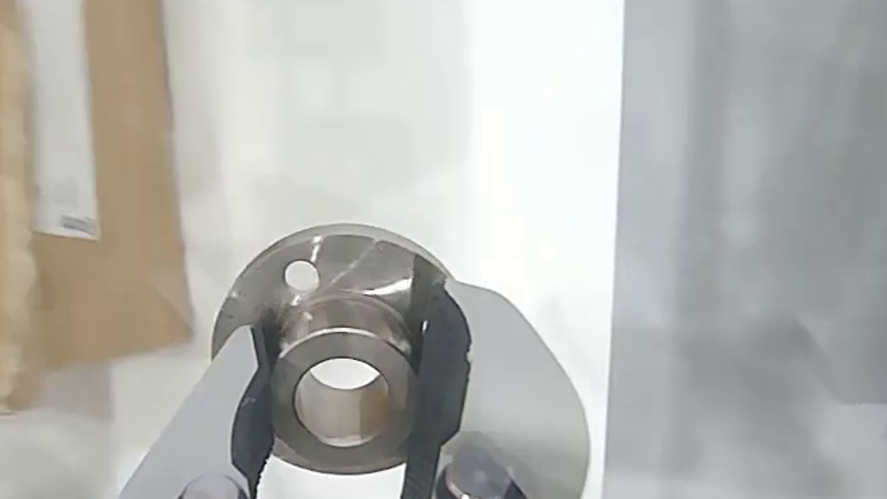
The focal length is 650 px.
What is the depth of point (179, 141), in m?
0.348
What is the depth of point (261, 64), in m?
0.328
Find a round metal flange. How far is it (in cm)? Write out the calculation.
Position in the image: (336, 294)
Edge pixels: (292, 464), (350, 224)
Size in the image = √((350 − 292)² + (464 − 224)²) = 247 px
Real size ≈ 5.1 cm
Distance = focal length × real size / size in the image = 650 × 5.1 / 247 = 13.4 cm
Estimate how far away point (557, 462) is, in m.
0.095
